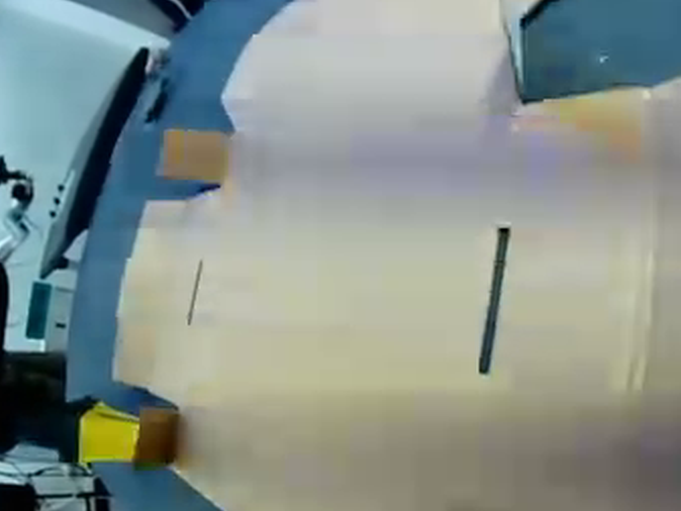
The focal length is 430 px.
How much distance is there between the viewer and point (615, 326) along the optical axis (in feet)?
0.294

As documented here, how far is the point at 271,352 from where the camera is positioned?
0.599ft

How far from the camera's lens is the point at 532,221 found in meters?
0.116

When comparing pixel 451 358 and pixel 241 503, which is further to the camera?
pixel 241 503

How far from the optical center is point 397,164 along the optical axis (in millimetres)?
163

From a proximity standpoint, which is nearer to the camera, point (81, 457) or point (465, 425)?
point (465, 425)

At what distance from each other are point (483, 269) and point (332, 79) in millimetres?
147

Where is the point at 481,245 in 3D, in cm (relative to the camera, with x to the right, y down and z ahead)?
(4.3, -0.4, 12.6)

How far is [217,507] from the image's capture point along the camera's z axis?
189 millimetres

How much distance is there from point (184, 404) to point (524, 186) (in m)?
0.214

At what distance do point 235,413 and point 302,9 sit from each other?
0.944 feet

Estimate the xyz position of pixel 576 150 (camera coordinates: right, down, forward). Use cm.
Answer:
(6.9, -3.6, 11.2)

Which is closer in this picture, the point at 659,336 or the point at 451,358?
the point at 659,336

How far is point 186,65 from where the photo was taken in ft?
1.650

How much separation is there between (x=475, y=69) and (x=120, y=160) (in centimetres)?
61.7

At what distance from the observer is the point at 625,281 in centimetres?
9.1

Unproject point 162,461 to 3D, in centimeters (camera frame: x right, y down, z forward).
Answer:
(-11.1, 11.3, 21.4)

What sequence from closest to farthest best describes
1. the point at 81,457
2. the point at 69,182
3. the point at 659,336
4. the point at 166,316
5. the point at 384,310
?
1. the point at 659,336
2. the point at 384,310
3. the point at 81,457
4. the point at 166,316
5. the point at 69,182

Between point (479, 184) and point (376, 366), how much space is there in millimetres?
70

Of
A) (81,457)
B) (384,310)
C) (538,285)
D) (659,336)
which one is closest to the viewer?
(659,336)

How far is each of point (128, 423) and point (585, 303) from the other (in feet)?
0.712

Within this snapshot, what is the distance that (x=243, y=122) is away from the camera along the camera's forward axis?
0.916ft

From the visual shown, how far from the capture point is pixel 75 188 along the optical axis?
1.151 metres
